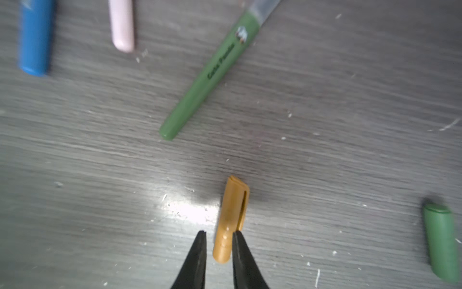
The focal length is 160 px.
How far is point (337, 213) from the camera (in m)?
0.118
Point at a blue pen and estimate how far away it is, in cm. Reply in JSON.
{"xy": [37, 10], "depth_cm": 8.9}
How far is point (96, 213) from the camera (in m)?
0.119
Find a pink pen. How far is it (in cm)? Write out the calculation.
Position in the image: (124, 40)
Edges: (111, 26), (133, 25)
Span in the image = √((133 - 111)² + (26 - 25)²) = 22 px
Actual span ≈ 1.2 cm
Distance from the camera = focal length × actual span / span in the image = 160 × 1.2 / 22 = 8.7 cm
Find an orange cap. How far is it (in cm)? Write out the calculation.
Position in the image: (233, 206)
Edges: (222, 263), (239, 179)
Span in the image = √((239 - 222)² + (263 - 179)²) = 86 px
Actual span ≈ 5.6 cm
Distance from the camera = focal length × actual span / span in the image = 160 × 5.6 / 86 = 10.4 cm
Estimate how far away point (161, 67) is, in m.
0.099
